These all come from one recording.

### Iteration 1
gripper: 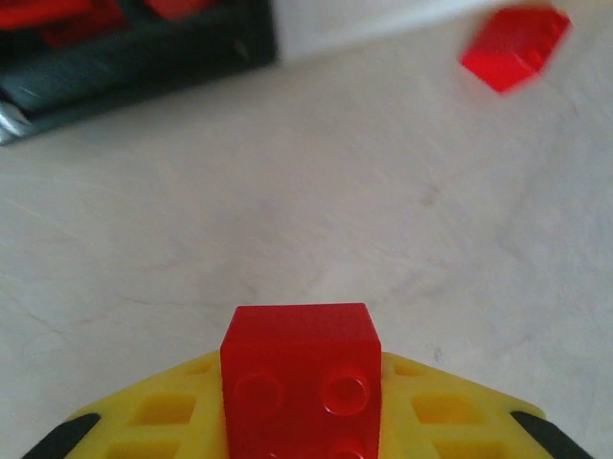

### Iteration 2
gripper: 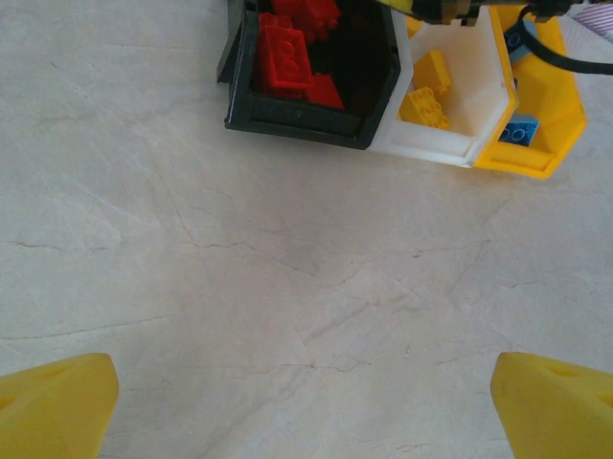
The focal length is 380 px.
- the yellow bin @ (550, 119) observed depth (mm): 408
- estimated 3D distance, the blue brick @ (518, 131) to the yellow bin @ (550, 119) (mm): 58
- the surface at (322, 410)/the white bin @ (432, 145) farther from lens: white bin @ (432, 145)
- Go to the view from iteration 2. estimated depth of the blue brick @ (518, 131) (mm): 384
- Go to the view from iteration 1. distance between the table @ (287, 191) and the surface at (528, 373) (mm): 169
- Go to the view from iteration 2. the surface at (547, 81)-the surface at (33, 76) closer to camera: surface at (33, 76)
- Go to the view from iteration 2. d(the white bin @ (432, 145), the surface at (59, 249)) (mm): 295
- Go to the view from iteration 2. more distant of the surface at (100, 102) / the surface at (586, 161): surface at (586, 161)
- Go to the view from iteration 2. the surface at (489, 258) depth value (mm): 383
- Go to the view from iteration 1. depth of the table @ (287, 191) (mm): 191
